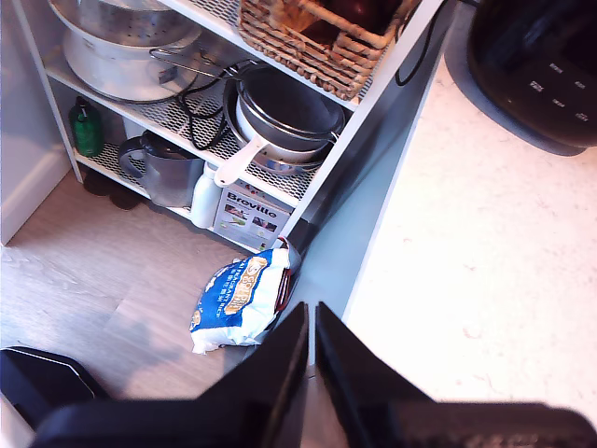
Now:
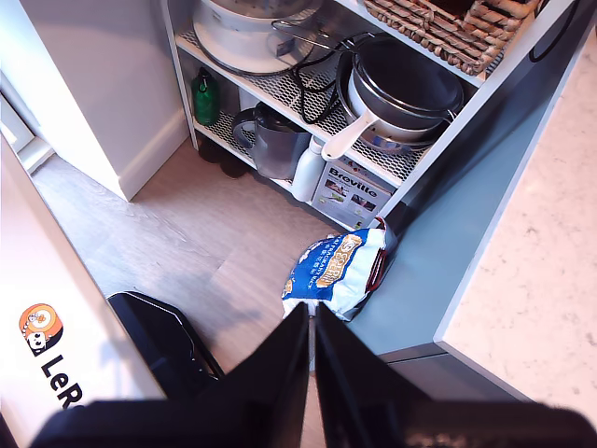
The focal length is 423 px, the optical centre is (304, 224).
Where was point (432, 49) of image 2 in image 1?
[308, 77]
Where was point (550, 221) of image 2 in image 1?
[422, 230]
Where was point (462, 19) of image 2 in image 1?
[331, 49]
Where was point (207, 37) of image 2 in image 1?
[81, 66]
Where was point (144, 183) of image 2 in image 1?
[21, 223]
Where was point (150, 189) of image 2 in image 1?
[30, 229]
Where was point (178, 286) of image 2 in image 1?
[71, 333]
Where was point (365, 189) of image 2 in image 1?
[264, 210]
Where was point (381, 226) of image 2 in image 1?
[285, 245]
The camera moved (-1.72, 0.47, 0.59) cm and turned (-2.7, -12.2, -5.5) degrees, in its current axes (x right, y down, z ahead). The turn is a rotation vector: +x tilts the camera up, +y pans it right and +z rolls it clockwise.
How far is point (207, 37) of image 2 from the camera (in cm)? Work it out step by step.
Same point in image 1: (81, 66)
Lens distortion: small
With the camera's turn undone = (81, 66) rotated by (2.7, 12.2, 5.5) degrees = (198, 41)
Disparity in x = 198 - 207 = -9 px, too small to triangulate
Depth by eye ≈ 87.5 cm
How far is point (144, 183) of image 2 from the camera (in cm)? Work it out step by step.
Same point in image 1: (21, 223)
Lens distortion: small
With the camera's turn undone = (21, 223) rotated by (2.7, 12.2, 5.5) degrees = (138, 184)
Disparity in x = 138 - 144 = -6 px, too small to triangulate
Depth by eye ≈ 129.3 cm
